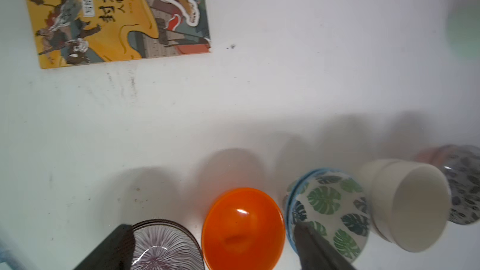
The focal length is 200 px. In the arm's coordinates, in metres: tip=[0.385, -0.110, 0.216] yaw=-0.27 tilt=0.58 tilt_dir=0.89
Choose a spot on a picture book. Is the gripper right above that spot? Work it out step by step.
Picture book: pixel (118, 4)
Spot straight below the gripper: (180, 164)
Offset right in the image: about -0.086 m
Offset up in the image: about 0.211 m
Image right, in the arm's axes = (cos(yaw), sin(yaw)) = (cos(-0.27), sin(-0.27)) = (0.964, -0.267)
Image up, in the arm's axes = (-sin(yaw), cos(yaw)) = (0.267, 0.964)
Move = offset right * image right + offset up * image up = -0.086 * (0.964, -0.267) + 0.211 * (0.267, 0.964) = (-0.027, 0.226) m
New position = tip + move = (0.385, -0.110) + (-0.027, 0.226) = (0.358, 0.116) m
Distance to move = sqrt((-0.027)^2 + 0.226^2) = 0.228 m
Lined up (within 0.02 m)? 0.228 >= 0.02, so no
